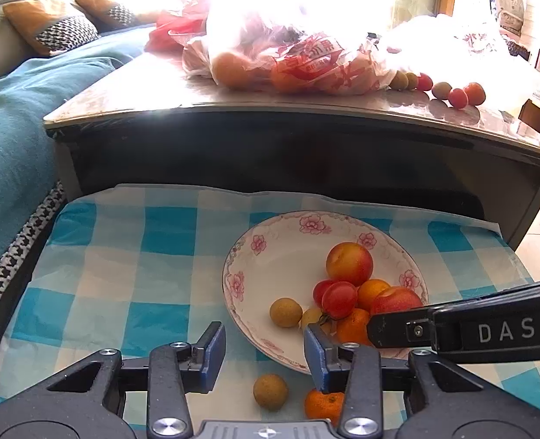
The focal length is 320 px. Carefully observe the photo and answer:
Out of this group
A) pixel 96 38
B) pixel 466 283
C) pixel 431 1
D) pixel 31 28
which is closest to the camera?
pixel 466 283

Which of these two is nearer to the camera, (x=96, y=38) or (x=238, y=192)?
(x=238, y=192)

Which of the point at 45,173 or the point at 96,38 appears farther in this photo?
the point at 96,38

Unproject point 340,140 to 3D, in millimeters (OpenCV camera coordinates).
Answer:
(70, -80, 312)

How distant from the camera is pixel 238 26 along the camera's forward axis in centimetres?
26.7

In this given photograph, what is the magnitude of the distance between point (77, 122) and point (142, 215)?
0.122 metres

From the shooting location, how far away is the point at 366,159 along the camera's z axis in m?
0.330

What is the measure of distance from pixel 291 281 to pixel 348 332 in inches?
3.19

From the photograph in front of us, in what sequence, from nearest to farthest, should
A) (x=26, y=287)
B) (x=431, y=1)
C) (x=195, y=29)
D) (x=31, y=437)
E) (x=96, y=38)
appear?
(x=31, y=437) → (x=26, y=287) → (x=195, y=29) → (x=96, y=38) → (x=431, y=1)

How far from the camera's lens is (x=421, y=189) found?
35.9 centimetres

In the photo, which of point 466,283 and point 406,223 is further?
point 406,223

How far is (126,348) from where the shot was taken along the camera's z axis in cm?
23.2

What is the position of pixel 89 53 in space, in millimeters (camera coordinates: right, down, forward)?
(-418, -405, 610)

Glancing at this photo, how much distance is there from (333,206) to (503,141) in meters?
0.220

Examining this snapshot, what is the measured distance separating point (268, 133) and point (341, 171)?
90 millimetres

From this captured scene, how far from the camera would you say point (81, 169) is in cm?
30.3

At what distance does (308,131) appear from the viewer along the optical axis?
0.303m

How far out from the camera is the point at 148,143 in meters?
0.296

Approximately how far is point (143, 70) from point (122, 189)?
8.21 inches

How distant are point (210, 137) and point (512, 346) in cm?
28.5

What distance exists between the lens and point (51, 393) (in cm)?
5.9

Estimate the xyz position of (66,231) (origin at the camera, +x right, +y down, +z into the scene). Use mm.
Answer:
(-218, 7, 300)

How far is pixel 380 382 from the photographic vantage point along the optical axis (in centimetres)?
7.4
